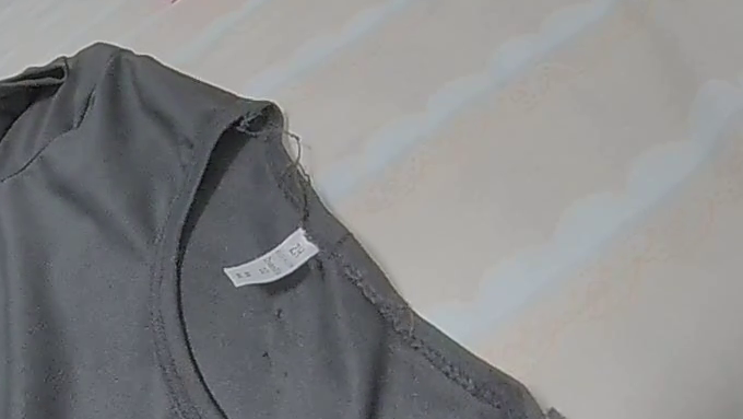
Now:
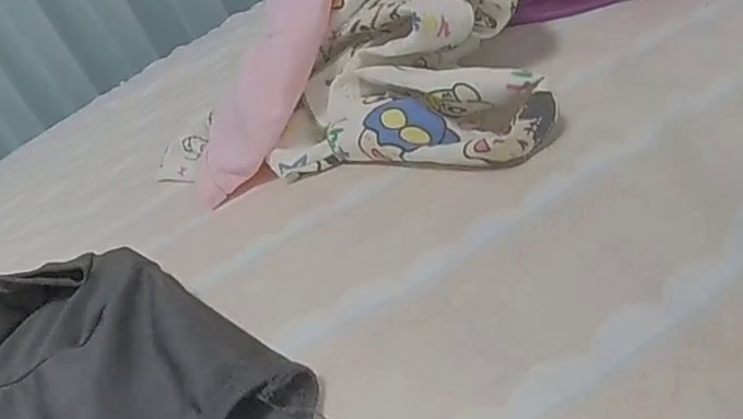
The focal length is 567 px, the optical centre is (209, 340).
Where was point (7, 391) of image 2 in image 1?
[14, 178]
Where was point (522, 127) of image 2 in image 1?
out of view
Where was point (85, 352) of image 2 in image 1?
[82, 130]
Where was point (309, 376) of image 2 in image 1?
[274, 108]
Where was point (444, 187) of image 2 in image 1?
out of view
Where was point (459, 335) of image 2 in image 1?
[388, 68]
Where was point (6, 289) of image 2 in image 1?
out of view
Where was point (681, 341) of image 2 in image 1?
[553, 59]
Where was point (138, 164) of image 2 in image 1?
out of view
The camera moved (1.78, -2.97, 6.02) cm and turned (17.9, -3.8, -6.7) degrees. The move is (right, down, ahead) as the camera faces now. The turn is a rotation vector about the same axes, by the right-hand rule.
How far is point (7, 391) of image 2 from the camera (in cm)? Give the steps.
In image 1: (14, 178)
Lens distortion: too large to triangulate
Estimated depth ≈ 29.0 cm
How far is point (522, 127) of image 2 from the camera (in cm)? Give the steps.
In image 1: out of view, so can't triangulate
Estimated depth ≈ 21.2 cm
